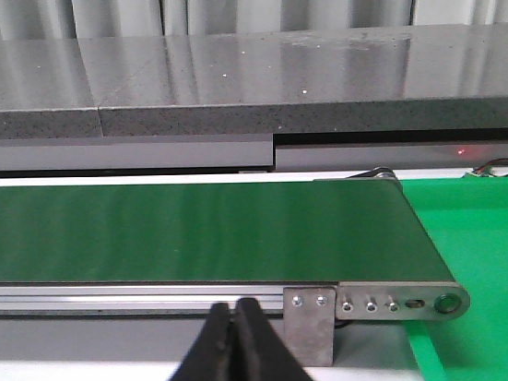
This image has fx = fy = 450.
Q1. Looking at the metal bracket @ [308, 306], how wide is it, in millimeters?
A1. 33 mm

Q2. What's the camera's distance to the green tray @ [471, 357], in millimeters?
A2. Somewhere near 318 mm.

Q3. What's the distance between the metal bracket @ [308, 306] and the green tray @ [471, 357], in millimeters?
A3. 125 mm

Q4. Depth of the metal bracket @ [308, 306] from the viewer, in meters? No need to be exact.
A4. The camera is 0.30 m from the metal bracket @ [308, 306].

